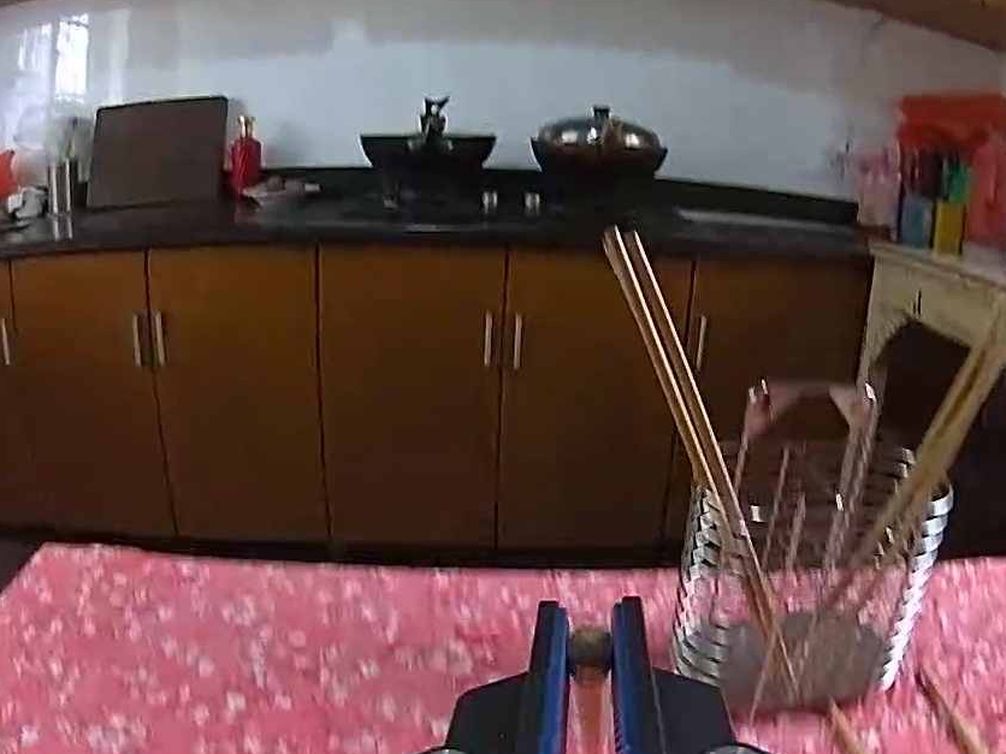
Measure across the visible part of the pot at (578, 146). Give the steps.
Actual size ≈ 28.0 cm
Edges: (534, 138), (661, 143)
Apparent size = √((661 − 534)² + (143 − 138)²) = 127 px
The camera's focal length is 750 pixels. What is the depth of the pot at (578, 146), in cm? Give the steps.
Distance from the camera = focal length × actual size ÷ apparent size = 750 × 28.0 ÷ 127 = 165.4 cm
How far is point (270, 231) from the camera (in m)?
1.306
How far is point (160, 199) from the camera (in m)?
1.640
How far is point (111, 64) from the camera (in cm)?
155.0
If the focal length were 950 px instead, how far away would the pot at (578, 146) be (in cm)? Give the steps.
Distance from the camera = focal length × actual size ÷ apparent size = 950 × 28.0 ÷ 127 = 209.4 cm
